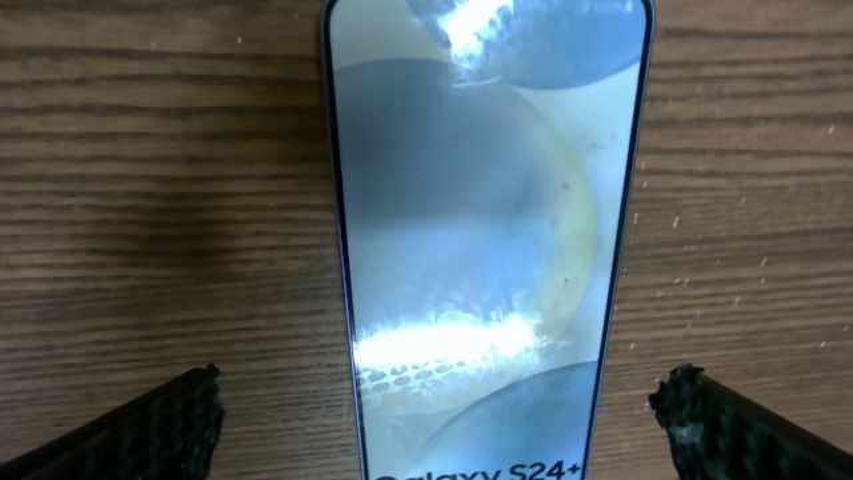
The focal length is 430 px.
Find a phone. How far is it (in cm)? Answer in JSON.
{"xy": [484, 88], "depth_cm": 10.7}
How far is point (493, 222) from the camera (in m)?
0.119
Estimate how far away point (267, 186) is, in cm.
11.2
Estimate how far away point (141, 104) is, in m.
0.102
